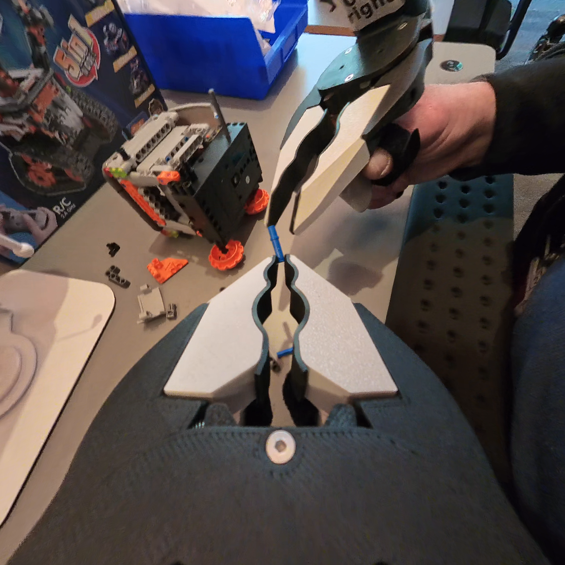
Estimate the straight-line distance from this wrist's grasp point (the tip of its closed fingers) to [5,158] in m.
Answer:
0.331

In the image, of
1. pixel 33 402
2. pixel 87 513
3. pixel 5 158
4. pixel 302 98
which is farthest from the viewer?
pixel 302 98

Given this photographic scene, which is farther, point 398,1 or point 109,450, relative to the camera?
point 398,1

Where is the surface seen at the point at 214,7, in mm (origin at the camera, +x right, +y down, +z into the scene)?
(-97, -390, 336)

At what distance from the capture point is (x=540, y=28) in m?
2.078

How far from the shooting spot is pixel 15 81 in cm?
23.9

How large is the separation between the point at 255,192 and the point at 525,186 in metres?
0.324

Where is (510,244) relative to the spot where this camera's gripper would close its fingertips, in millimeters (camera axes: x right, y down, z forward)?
(222, -21, 79)

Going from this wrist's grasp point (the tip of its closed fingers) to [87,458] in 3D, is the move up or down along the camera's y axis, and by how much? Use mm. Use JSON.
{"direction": "down", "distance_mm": 53}

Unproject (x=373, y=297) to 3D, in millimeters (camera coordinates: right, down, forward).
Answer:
(93, 15, 242)

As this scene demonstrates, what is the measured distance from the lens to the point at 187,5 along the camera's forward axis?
13.06 inches

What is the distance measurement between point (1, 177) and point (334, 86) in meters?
0.349

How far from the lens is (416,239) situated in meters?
0.247

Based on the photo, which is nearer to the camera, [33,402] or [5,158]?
[33,402]

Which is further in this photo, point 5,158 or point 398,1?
point 5,158

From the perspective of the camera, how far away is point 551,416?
0.135m

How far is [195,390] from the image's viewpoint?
0.064m

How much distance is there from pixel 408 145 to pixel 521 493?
23.4cm

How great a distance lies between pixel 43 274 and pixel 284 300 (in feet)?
0.963

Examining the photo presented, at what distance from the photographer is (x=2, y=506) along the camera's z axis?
191 mm

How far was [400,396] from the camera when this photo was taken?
0.063 m

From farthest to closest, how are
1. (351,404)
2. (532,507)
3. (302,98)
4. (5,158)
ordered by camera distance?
1. (302,98)
2. (5,158)
3. (532,507)
4. (351,404)

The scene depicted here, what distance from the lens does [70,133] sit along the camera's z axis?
0.293m

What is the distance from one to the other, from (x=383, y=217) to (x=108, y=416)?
0.979ft

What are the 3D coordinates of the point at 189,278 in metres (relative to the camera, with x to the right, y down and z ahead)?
(-0.106, -0.005, 0.270)

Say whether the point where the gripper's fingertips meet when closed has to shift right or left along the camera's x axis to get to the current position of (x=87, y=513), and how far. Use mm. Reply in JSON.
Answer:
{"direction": "left", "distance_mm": 34}

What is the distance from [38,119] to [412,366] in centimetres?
41.9
